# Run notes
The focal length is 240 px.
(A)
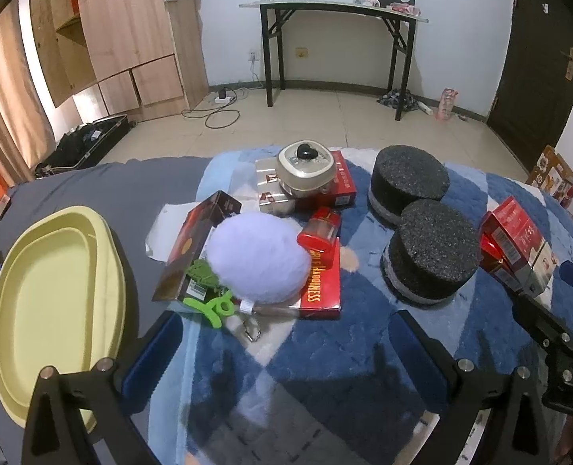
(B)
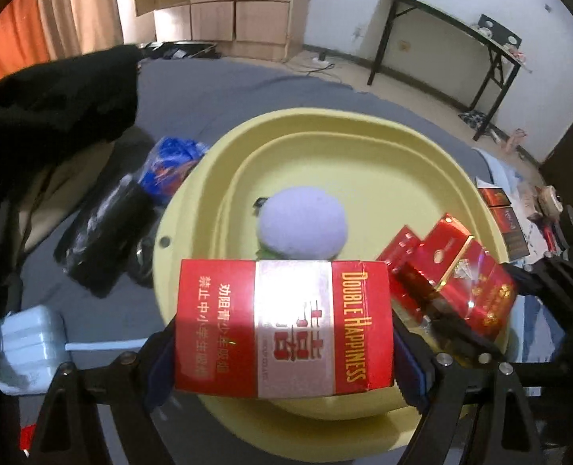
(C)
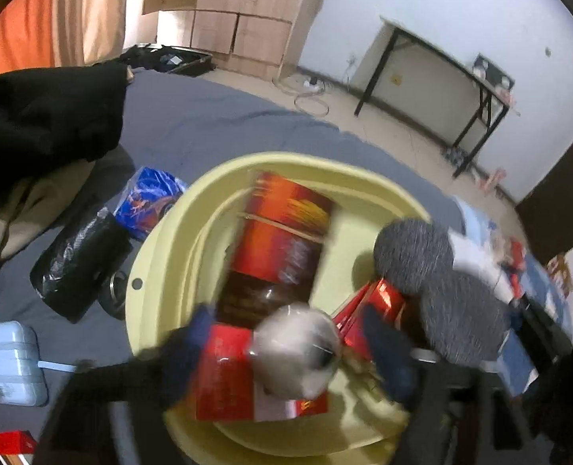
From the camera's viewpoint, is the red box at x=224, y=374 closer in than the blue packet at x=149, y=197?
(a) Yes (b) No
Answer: a
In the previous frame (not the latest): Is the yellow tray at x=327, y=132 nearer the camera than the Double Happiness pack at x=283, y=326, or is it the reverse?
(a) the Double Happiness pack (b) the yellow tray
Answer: a
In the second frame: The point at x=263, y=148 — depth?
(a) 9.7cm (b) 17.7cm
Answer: b
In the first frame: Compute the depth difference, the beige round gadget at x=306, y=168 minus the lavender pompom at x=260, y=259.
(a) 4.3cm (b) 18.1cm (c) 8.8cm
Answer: a
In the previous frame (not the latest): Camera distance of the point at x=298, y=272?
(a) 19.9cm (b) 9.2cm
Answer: b
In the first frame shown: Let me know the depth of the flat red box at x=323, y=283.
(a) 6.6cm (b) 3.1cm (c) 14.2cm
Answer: c
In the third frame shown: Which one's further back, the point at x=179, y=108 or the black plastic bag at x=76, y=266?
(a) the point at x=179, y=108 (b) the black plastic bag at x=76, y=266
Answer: a
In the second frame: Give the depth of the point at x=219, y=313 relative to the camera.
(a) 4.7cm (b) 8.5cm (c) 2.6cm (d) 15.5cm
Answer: b
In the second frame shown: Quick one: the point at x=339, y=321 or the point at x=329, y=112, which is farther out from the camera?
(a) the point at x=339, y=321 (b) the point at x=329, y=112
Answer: b
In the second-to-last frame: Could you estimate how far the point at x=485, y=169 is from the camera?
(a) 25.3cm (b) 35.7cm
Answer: a
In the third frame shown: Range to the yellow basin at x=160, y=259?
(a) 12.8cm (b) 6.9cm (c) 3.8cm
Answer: a
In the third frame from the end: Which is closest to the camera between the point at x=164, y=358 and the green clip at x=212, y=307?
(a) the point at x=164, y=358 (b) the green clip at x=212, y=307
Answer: a
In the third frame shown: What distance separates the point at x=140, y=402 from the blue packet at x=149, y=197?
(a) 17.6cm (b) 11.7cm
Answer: a
